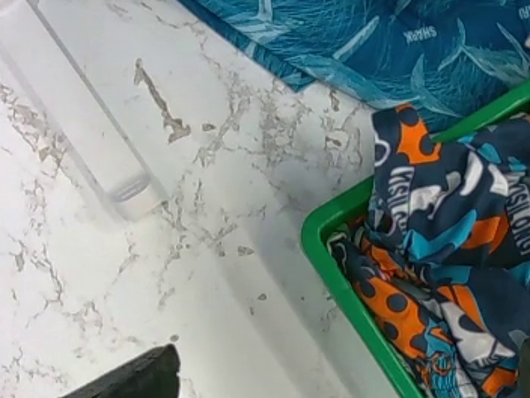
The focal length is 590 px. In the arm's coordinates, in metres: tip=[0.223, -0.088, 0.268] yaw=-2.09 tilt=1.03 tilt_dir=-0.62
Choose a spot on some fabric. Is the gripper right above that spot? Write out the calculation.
Fabric: at (390, 9)
Spot straight below the gripper: (288, 365)
Gap right in the image ≈ 0.069 m
Gap up in the image ≈ 0.257 m
Image right, in the arm's axes = (cos(yaw), sin(yaw)) = (cos(-2.09), sin(-2.09)) = (-0.496, -0.868)
Image up, in the arm's axes = (-sin(yaw), cos(yaw)) = (0.868, -0.496)
Move = gap right × image right + gap up × image up = 0.069 × (-0.496, -0.868) + 0.257 × (0.868, -0.496) = (0.189, -0.187) m
Target = tip + move = (0.223, -0.088) + (0.189, -0.187) = (0.412, -0.275) m
Distance to move = √(0.189² + (-0.187)²) = 0.266 m
Lined up (within 0.02 m)? 0.266 ≥ 0.02, so no
